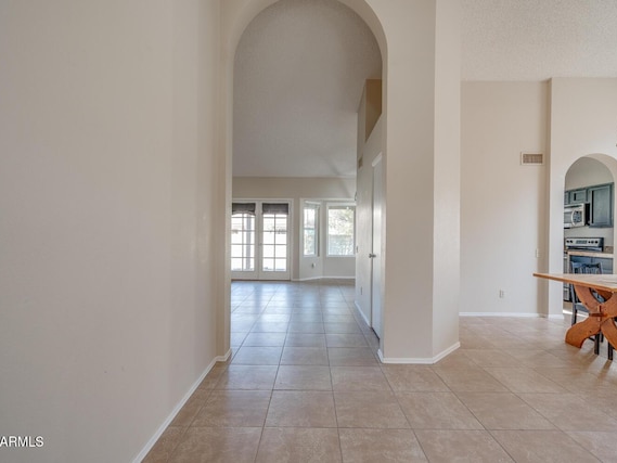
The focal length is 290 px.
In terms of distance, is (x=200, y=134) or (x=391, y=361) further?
(x=391, y=361)

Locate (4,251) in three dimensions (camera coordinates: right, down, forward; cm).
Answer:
(-89, 6, 88)

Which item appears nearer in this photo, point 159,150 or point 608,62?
point 159,150

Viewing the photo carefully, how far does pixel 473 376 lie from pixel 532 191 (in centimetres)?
319

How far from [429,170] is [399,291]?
1.12 meters

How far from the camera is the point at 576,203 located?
224 inches

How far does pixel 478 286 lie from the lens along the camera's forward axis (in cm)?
429

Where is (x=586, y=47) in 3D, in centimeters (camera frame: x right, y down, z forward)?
(344, -228, 360)

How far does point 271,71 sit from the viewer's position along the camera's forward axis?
4.13 metres

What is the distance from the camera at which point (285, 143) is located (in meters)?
6.26

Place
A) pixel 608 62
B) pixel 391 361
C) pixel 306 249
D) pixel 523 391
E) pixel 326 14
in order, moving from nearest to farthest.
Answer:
pixel 523 391, pixel 391 361, pixel 326 14, pixel 608 62, pixel 306 249

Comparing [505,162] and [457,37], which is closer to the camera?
[457,37]

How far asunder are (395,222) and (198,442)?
2129 millimetres

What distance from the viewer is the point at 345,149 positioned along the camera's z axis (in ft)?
21.4

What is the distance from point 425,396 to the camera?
212cm

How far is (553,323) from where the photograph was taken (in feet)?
12.8

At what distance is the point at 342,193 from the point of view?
26.2ft

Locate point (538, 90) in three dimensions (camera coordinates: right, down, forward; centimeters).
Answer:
(336, -206, 426)

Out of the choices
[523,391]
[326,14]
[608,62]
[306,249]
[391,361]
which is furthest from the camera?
[306,249]

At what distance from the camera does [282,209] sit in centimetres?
796

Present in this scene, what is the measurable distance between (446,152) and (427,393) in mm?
2078

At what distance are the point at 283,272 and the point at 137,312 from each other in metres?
6.53

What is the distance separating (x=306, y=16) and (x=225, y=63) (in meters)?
1.23
